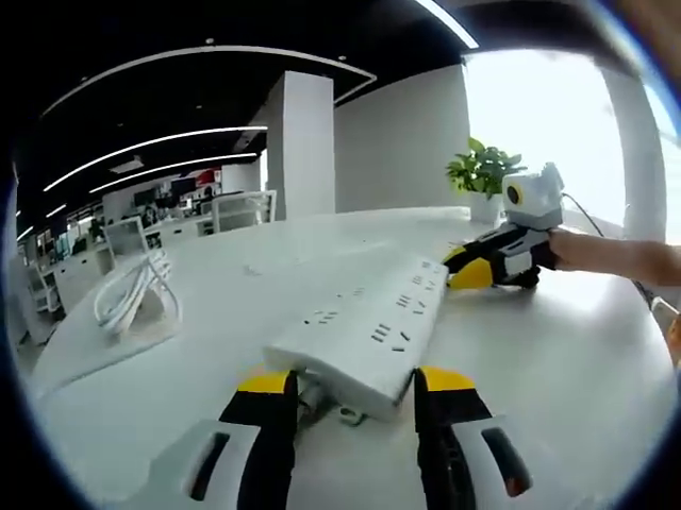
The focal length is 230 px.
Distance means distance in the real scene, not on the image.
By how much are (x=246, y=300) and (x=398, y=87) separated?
316.3 cm

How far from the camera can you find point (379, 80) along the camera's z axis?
2.352m

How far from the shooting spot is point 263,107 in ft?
10.391

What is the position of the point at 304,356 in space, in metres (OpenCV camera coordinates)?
(-0.022, 0.043, 0.101)

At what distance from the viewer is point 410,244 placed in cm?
41.9

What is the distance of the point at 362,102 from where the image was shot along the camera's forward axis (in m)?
2.723

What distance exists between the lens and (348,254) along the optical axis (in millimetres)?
367

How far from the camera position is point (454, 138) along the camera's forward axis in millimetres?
1906

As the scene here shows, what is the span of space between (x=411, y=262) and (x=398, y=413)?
0.513 feet

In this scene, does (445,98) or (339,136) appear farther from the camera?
(339,136)

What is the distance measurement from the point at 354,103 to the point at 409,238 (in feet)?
11.220

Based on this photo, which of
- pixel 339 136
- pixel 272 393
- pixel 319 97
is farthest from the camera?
pixel 339 136

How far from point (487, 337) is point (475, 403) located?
0.106 metres

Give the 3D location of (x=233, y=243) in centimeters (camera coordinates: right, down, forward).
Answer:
(-27.9, -5.5, 48.3)

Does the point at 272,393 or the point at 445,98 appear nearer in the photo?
the point at 272,393

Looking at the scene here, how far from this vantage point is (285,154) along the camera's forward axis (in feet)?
8.328

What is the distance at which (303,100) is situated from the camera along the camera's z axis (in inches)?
93.67
